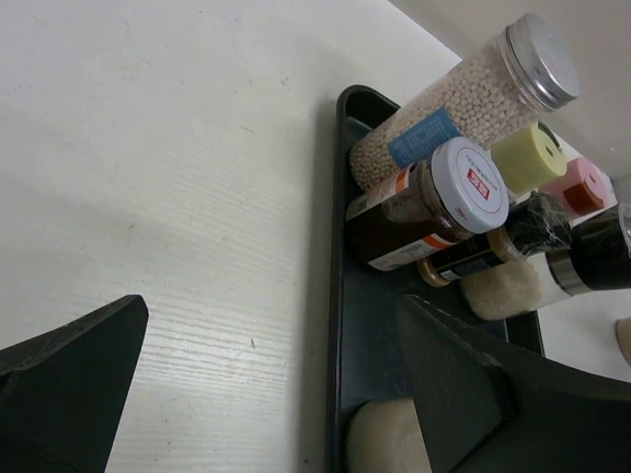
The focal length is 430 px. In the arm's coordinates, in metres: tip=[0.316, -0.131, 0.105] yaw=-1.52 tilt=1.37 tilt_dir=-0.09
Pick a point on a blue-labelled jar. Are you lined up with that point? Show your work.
Blue-labelled jar: at (466, 99)
Spot straight below the gripper: (170, 355)
Error right in the picture ≈ 0.128 m
Error up in the picture ≈ 0.152 m
Picture right, in the arm's axes = (cos(yaw), sin(yaw)) = (cos(-1.52), sin(-1.52)) = (0.051, -0.999)
Picture up, in the arm's axes = (-sin(yaw), cos(yaw)) = (0.999, 0.051)
Move = error right · picture right + error up · picture up = 0.128 · (0.051, -0.999) + 0.152 · (0.999, 0.051) = (0.158, -0.120) m
New position = tip + move = (0.316, -0.131) + (0.158, -0.120) = (0.474, -0.251) m
Length of the move = √(0.158² + (-0.120)²) = 0.198 m
Lined up (within 0.02 m)? 0.198 ≥ 0.02, so no
